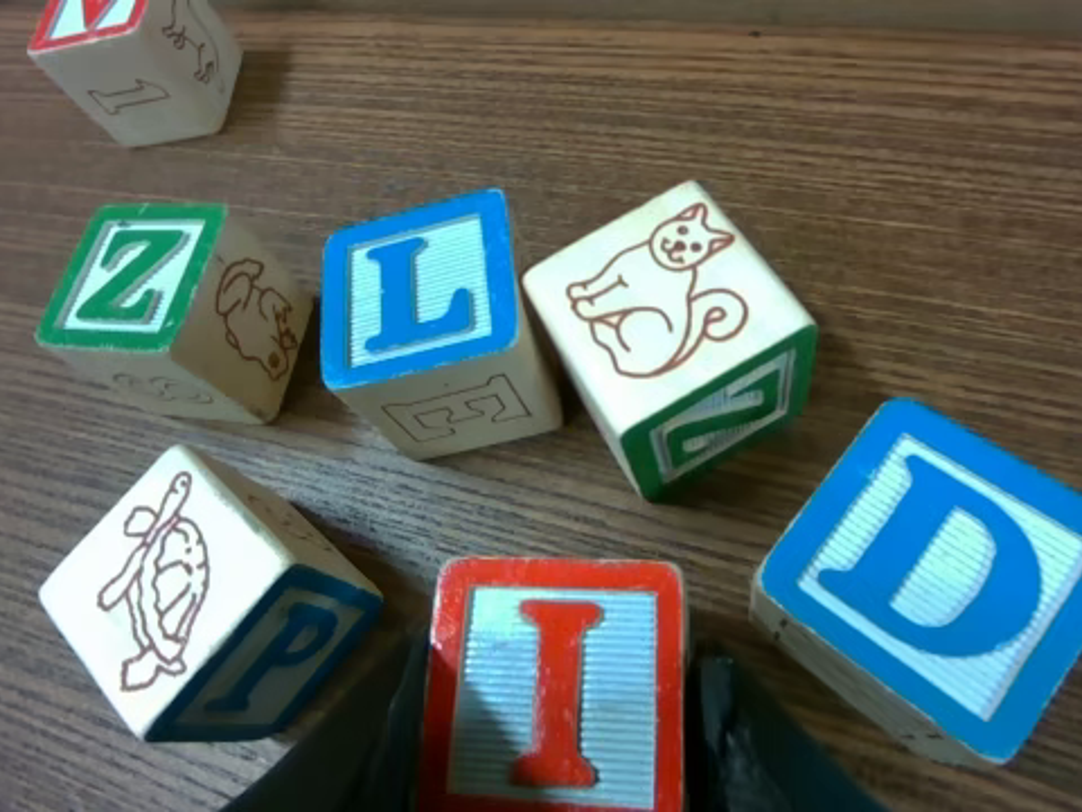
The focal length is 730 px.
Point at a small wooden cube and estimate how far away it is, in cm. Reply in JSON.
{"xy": [681, 328], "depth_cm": 9.9}
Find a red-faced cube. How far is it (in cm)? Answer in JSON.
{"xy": [560, 632], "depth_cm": 8.5}
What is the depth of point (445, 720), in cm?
8.3
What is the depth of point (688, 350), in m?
0.10
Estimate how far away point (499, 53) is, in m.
0.17
